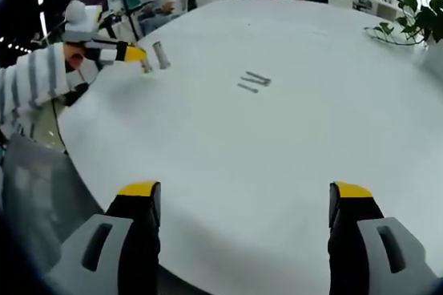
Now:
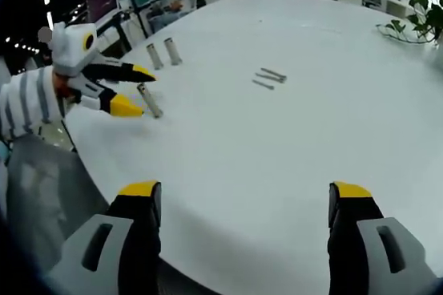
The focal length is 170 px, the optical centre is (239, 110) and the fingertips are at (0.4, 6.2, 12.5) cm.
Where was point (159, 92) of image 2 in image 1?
[148, 96]
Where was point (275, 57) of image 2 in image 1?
[263, 60]
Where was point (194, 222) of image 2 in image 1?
[190, 225]
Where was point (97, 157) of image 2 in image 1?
[89, 159]
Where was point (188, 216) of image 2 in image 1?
[183, 219]
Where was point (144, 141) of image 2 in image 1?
[134, 143]
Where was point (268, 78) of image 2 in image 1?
[253, 82]
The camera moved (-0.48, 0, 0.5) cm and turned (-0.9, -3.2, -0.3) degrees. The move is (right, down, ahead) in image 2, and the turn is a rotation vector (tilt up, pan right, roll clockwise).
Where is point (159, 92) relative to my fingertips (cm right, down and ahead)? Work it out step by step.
Match in image 1: (148, 96)
Lens distortion: too large to triangulate
Depth by eye ≈ 29.8 cm
Right of the camera ≈ -15.4 cm
Down from the camera ≈ -3.4 cm
From the fingertips = (right, down, depth) - fingertips = (-15.4, -3.4, 29.8) - (0.4, 6.2, 12.5) = (-15.8, -9.6, 17.3) cm
Between the fingers? no
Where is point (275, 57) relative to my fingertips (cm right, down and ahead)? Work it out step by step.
Match in image 1: (263, 60)
Lens distortion: small
With the camera's turn undone = (263, 60) rotated by (0.9, 3.2, 0.3) degrees = (273, 57)
Disparity in x = 273 - 275 = -2 px, too small to triangulate
Depth by eye ≈ 31.6 cm
Right of the camera ≈ 7.0 cm
Down from the camera ≈ -10.3 cm
From the fingertips = (right, down, depth) - fingertips = (7.0, -10.3, 31.6) - (0.4, 6.2, 12.5) = (6.6, -16.5, 19.1) cm
Between the fingers? no
